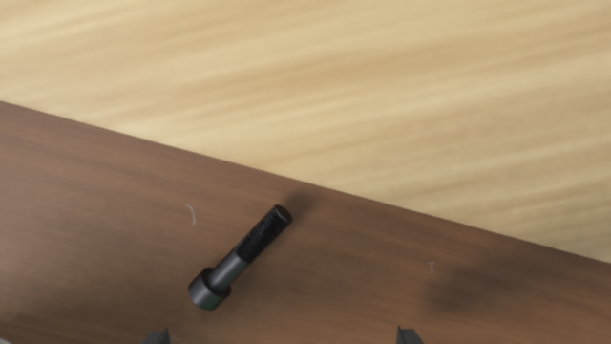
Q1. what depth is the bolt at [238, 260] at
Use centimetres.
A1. 12.2 centimetres.

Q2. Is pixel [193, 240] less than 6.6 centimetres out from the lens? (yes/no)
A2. No.

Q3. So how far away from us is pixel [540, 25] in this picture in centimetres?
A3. 11.0 centimetres.

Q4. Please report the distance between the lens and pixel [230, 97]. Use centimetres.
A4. 11.7 centimetres.

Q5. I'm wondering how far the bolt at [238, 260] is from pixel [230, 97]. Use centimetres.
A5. 5.1 centimetres.

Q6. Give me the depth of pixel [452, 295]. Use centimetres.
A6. 13.6 centimetres.

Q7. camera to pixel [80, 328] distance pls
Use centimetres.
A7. 14.2 centimetres.

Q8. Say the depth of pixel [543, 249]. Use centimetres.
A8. 13.0 centimetres.

